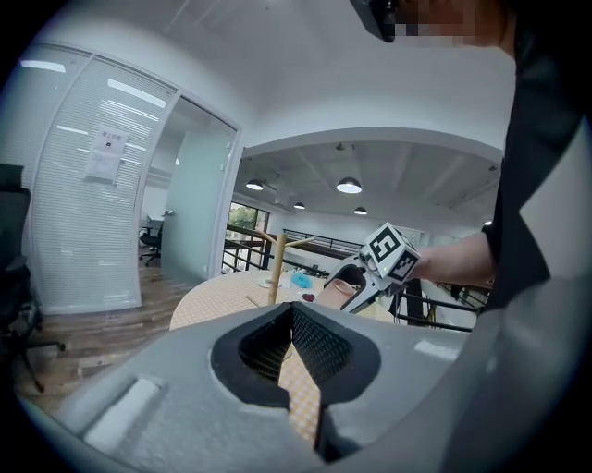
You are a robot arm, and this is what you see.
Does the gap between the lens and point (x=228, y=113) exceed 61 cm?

yes

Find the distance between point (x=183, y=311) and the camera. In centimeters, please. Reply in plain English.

Seen from the camera, point (x=183, y=311) lies at a depth of 37.8 cm.

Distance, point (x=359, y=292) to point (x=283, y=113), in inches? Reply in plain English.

The Euclidean distance from point (x=359, y=292) to point (x=283, y=113) measures 86.0 in.

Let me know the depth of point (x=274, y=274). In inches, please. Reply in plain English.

The depth of point (x=274, y=274) is 12.8 in.

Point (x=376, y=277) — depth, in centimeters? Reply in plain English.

In camera coordinates, point (x=376, y=277) has a depth of 23.0 cm.

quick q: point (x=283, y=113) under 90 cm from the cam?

no

